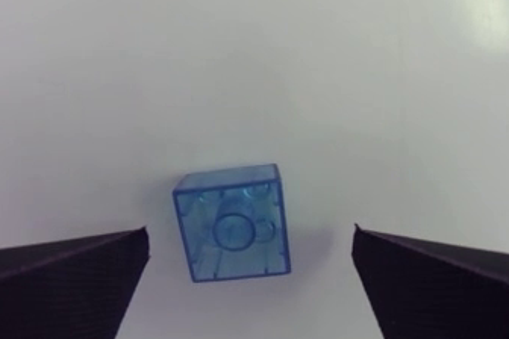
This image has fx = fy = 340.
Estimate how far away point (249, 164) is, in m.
0.118
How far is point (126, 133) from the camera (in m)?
0.117
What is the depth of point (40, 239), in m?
0.128
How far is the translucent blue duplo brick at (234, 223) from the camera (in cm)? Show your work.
Physical size: about 3.3 cm
Edge pixels: (180, 229), (285, 218)
Size in pixels = sqrt((285 - 180)^2 + (229 - 218)^2) = 106 px
Depth = focal length * physical size / size in pixels = 340 * 3.3 / 106 = 10.6 cm
